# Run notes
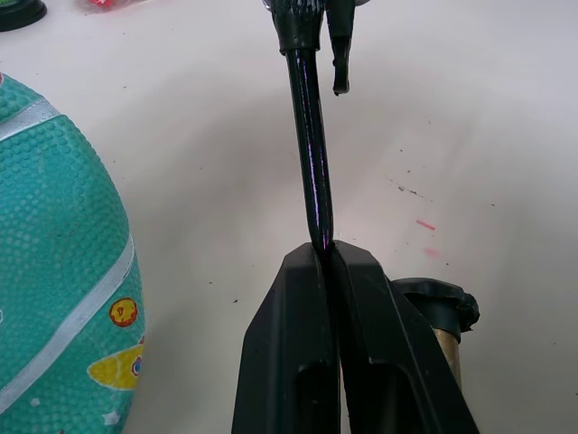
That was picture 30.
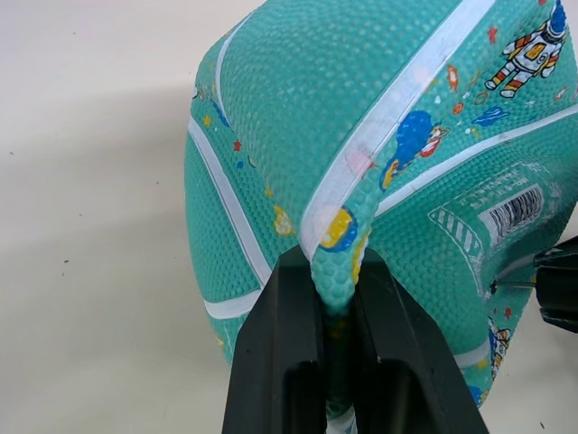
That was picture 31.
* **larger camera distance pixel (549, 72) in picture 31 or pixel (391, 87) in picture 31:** Pixel (549, 72) in picture 31
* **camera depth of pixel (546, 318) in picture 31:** 5.2 inches
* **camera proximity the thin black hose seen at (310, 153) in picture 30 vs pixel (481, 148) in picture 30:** The thin black hose seen at (310, 153) in picture 30
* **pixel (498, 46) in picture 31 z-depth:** 3.2 inches
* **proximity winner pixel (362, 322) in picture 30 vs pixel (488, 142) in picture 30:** Pixel (362, 322) in picture 30
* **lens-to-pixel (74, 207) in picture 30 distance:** 4.1 inches
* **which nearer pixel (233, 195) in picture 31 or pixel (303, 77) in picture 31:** Pixel (303, 77) in picture 31
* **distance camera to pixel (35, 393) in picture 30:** 3.9 inches
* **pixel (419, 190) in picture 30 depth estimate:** 9.4 inches
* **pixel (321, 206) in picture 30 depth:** 3.6 inches
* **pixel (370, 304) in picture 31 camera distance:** 2.5 inches
